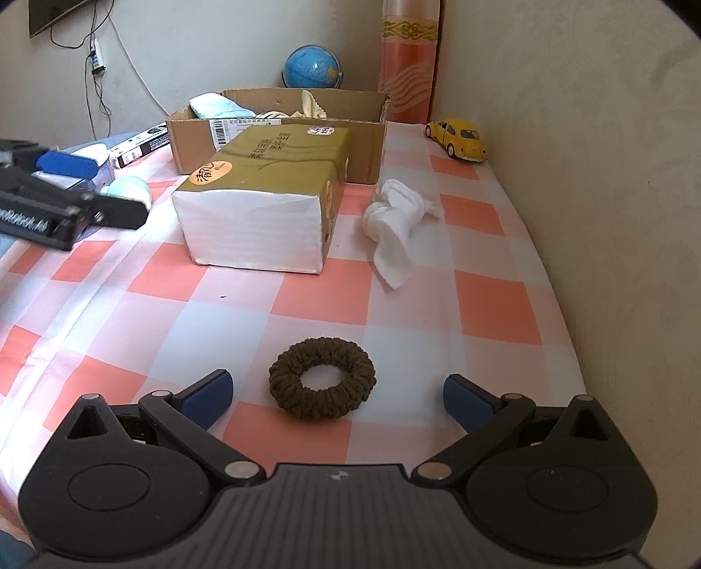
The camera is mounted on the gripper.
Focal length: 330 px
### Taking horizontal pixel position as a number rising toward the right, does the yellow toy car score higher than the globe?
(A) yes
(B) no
A

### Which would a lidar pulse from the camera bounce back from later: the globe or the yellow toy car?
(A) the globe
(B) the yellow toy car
A

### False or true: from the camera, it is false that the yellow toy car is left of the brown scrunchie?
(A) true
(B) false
A

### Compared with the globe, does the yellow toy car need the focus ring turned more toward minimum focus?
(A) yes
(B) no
A

